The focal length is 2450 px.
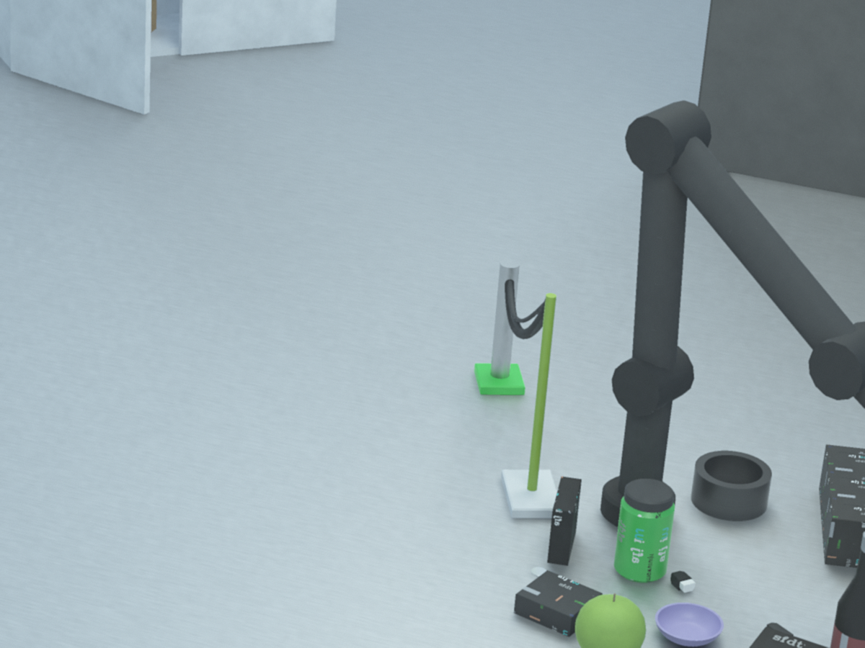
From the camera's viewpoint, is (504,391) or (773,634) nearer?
(773,634)

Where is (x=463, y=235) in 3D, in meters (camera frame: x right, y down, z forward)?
(0.048, -0.140, 3.871)

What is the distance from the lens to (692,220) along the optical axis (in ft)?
13.081

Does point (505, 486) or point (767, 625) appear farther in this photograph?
point (505, 486)

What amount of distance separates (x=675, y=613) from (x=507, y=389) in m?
0.580

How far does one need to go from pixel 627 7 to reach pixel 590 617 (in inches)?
93.31

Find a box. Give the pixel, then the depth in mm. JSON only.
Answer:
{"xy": [564, 520], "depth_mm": 2975}

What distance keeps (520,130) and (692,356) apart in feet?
2.866

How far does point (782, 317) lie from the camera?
3.682 meters

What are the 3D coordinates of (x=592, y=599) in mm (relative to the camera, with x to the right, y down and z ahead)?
(184, 317, 2812)

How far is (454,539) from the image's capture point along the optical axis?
119.69 inches

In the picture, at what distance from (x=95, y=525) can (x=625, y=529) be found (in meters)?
0.650

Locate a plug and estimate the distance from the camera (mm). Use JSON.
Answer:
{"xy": [682, 581], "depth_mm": 2963}

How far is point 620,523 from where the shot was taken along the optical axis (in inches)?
116.60

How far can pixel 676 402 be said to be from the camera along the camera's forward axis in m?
3.411

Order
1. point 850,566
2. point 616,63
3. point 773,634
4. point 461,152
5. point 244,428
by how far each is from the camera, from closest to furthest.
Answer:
point 773,634 < point 850,566 < point 244,428 < point 461,152 < point 616,63

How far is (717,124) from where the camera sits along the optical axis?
4.152m

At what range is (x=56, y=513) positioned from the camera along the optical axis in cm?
303.1

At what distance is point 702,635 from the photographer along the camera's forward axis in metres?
2.876
